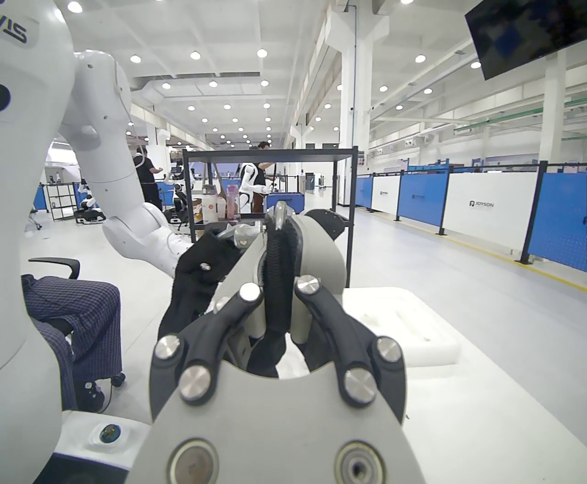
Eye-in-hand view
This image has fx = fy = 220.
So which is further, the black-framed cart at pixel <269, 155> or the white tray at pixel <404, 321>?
The black-framed cart
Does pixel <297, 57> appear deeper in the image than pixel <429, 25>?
Yep
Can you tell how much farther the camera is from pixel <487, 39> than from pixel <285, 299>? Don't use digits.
Two hundred forty-one centimetres
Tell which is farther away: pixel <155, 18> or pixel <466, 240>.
Pixel <155, 18>
